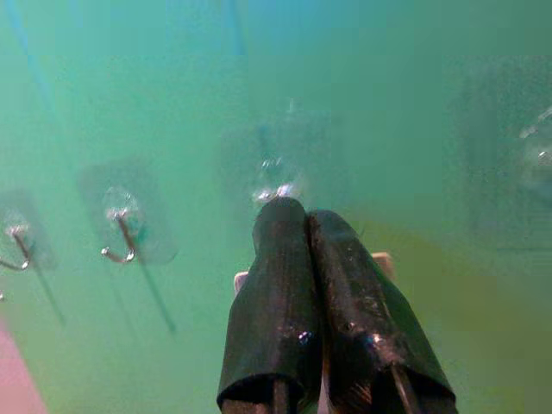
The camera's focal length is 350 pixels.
Question: How far off is the spot at pixel x=488, y=15 from whoever took this picture?
Answer: Somewhere near 11 centimeters.

Question: Does the spot at pixel x=343, y=373 or the spot at pixel x=238, y=103 sit farther from the camera?
Answer: The farther one is the spot at pixel x=238, y=103.

Question: Which of these two is further from the camera: the spot at pixel x=523, y=77, the spot at pixel x=304, y=152?
Answer: It would be the spot at pixel x=304, y=152.

Question: Where along the depth axis is the spot at pixel x=437, y=116, counting from the camera?
Answer: 12 centimeters or so.

